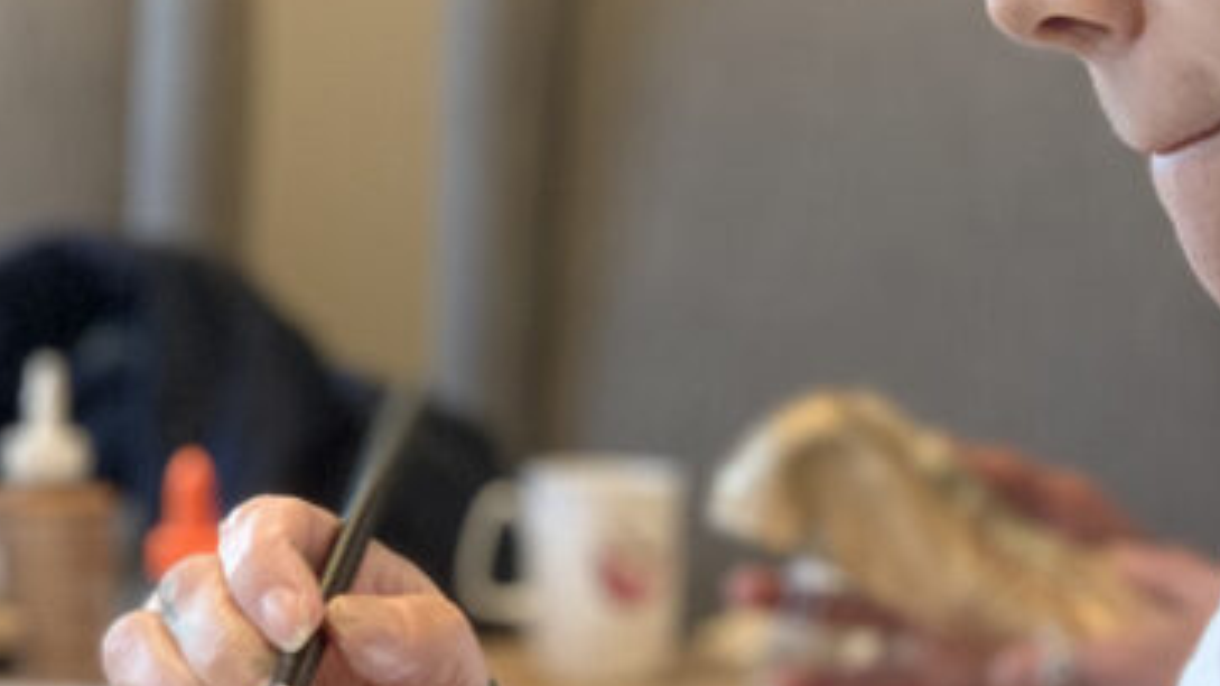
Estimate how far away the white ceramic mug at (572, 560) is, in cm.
212.7
